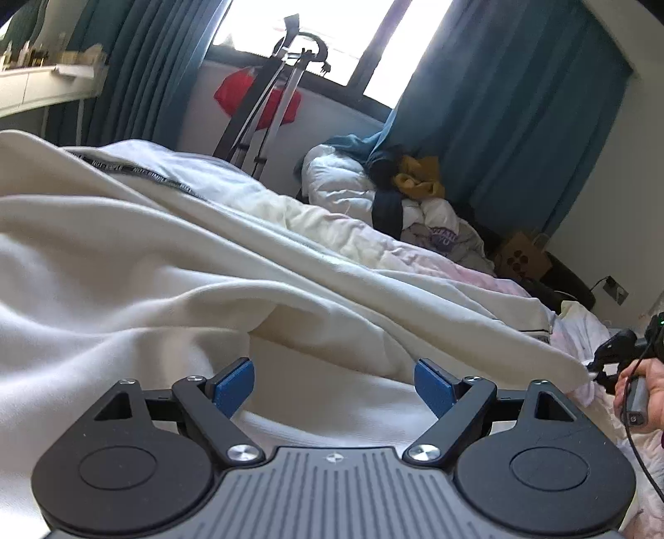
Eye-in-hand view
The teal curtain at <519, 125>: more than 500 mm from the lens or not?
Yes.
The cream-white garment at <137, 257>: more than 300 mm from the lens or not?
No.
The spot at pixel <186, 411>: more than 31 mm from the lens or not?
Yes.
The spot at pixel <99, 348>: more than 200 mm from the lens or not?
No.
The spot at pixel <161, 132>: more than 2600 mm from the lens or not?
No.
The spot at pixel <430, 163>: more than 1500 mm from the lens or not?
No.
